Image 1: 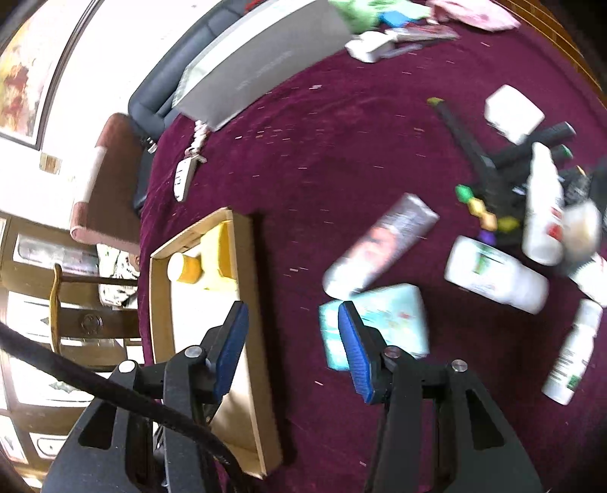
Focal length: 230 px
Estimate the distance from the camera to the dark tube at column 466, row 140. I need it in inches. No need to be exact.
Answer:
roughly 5 inches
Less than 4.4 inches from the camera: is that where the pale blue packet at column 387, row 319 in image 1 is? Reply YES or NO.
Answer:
NO
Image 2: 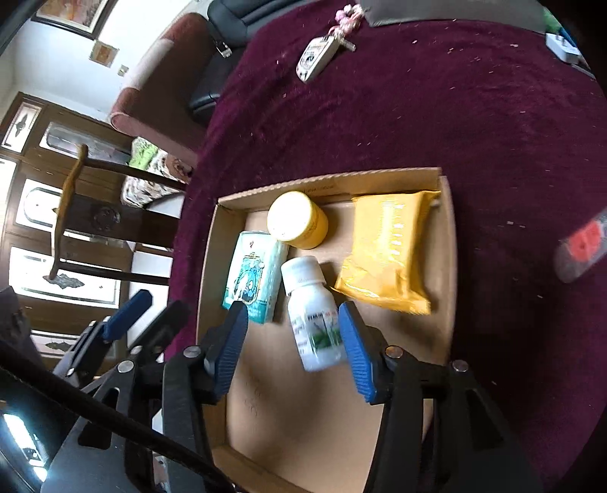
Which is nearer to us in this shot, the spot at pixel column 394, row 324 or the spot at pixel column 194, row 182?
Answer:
the spot at pixel column 394, row 324
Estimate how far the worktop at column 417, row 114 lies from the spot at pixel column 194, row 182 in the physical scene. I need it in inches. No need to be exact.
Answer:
roughly 12 inches
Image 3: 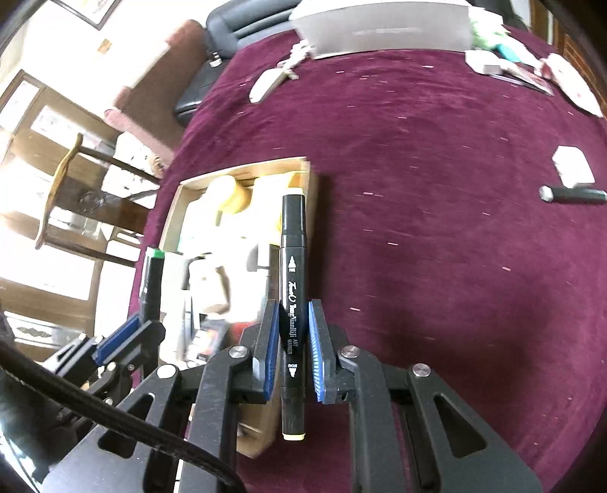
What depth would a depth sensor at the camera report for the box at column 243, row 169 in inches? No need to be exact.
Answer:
roughly 10 inches
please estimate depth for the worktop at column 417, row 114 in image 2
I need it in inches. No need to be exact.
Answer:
roughly 6 inches
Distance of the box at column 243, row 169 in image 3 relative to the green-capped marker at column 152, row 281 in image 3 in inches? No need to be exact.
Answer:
roughly 6 inches
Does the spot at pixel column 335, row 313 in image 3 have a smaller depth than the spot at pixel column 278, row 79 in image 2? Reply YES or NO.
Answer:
YES
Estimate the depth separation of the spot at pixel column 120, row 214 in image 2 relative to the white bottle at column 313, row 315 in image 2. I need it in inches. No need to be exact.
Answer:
roughly 18 inches
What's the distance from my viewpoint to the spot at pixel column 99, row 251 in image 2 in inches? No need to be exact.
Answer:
roughly 76 inches
